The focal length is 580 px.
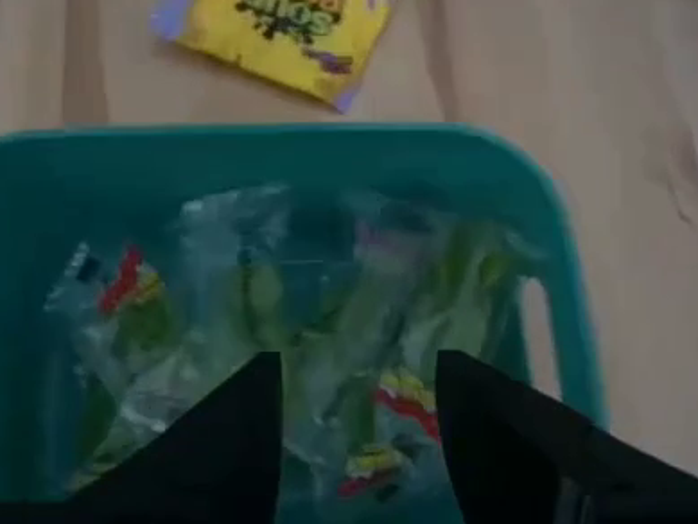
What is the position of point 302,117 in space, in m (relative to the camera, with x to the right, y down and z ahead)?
(-0.017, -0.052, 0.210)

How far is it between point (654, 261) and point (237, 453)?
0.18 meters

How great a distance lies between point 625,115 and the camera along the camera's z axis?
226 mm

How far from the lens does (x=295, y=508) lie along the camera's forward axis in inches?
5.94

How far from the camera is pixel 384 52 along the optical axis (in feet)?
0.73

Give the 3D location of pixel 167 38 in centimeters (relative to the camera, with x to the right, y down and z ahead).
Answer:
(-6.7, -8.2, 21.1)

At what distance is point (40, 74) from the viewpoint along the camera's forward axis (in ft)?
0.67

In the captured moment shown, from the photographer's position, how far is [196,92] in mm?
209

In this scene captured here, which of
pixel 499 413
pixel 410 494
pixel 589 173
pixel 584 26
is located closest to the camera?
pixel 499 413

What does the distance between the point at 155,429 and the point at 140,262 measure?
0.04 m

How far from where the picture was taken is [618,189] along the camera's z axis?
0.21 m

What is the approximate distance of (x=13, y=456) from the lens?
140 mm

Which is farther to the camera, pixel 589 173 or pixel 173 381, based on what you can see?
pixel 589 173

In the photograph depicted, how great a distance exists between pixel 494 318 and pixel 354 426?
0.145 ft

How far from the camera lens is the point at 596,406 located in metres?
0.13

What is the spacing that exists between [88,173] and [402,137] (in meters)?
0.08

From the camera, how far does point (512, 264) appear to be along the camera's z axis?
0.14m

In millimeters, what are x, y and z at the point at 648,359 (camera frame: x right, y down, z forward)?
(97, 32, 197)

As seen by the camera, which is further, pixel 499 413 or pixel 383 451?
pixel 383 451

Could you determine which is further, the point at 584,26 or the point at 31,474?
the point at 584,26

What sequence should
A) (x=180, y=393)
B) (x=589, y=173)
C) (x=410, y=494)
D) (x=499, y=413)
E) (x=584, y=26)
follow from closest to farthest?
1. (x=499, y=413)
2. (x=180, y=393)
3. (x=410, y=494)
4. (x=589, y=173)
5. (x=584, y=26)

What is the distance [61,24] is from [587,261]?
0.686 ft

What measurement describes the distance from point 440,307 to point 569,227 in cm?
3.5
